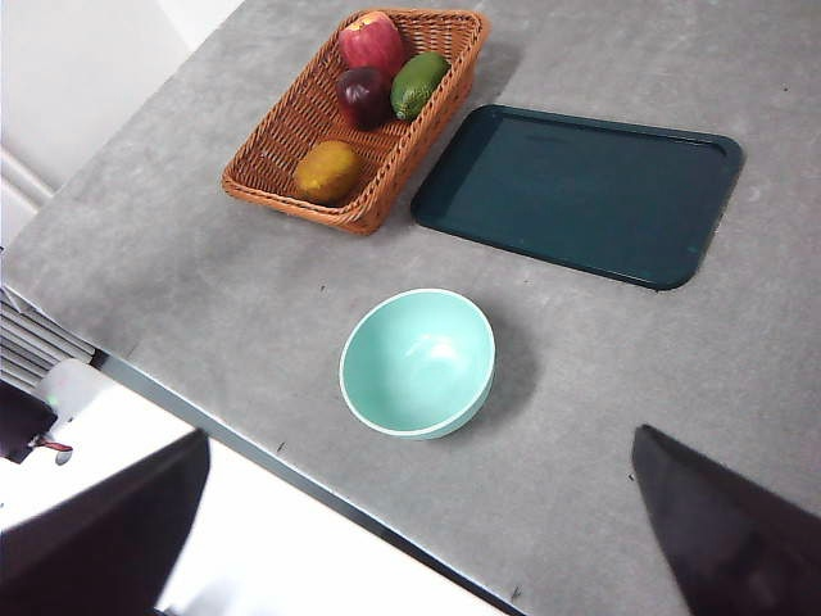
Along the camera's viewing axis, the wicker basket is 0.64m out.
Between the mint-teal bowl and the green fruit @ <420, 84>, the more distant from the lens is the green fruit.
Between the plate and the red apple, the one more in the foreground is the plate.
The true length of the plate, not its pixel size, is 0.27m.
